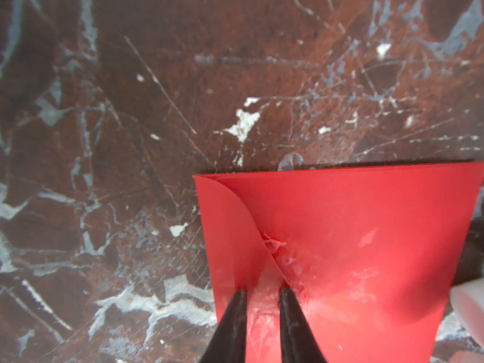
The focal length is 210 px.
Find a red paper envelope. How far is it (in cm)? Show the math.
Location: (358, 234)
Opposite edges: (210, 276), (456, 264)
Apparent size = √((456 − 210)² + (276 − 264)²) = 246 px
Real size ≈ 11.0 cm
Distance = focal length × real size ÷ apparent size = 210 × 11.0 ÷ 246 = 9.4 cm
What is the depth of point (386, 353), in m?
0.11
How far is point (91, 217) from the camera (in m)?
0.09
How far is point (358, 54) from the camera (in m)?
0.07
